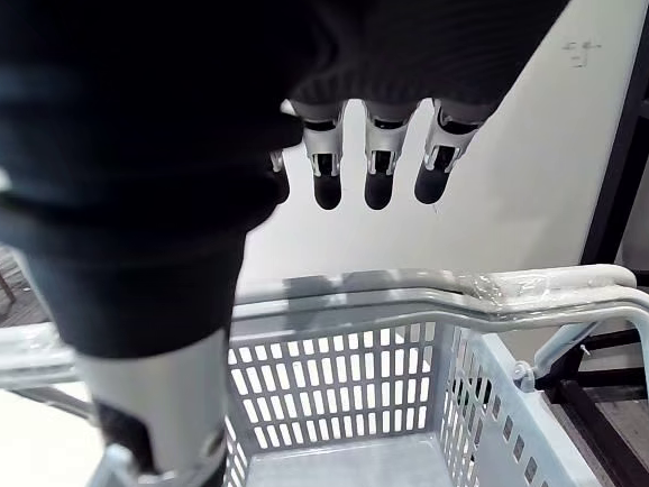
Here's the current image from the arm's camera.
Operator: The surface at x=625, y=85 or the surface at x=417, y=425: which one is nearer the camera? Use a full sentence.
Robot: From the camera's viewpoint, the closer of the surface at x=625, y=85 and the surface at x=417, y=425 is the surface at x=417, y=425.
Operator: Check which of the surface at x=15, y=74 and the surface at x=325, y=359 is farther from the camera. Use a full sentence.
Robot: Out of the surface at x=15, y=74 and the surface at x=325, y=359, the one further from the camera is the surface at x=325, y=359.
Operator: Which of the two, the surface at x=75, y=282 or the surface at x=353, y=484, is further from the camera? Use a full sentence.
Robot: Between the surface at x=353, y=484 and the surface at x=75, y=282, the one that lies farther from the camera is the surface at x=353, y=484.
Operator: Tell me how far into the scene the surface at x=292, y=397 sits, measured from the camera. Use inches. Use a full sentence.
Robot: Measured from the camera, the surface at x=292, y=397 is 14.1 inches away.
